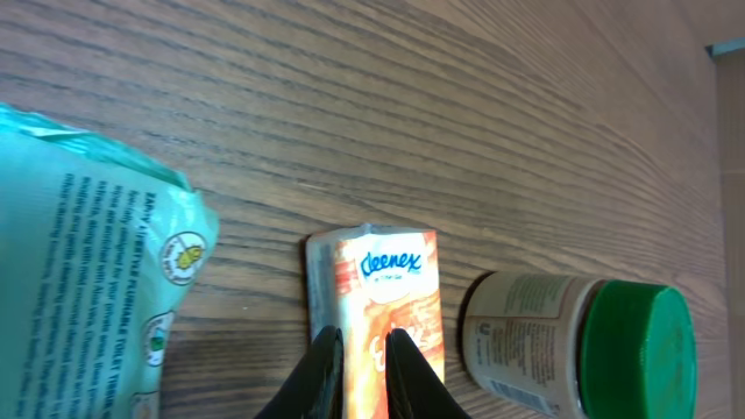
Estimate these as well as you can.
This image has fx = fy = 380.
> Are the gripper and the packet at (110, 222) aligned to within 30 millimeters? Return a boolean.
false
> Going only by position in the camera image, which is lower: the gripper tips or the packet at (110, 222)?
the gripper tips
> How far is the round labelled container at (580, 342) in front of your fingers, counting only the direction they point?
about 1.7 inches
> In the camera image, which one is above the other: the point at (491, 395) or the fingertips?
the fingertips
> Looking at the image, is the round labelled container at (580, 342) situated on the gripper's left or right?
right
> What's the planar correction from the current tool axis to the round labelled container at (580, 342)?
right: 3.3 inches, then down: 1.6 inches
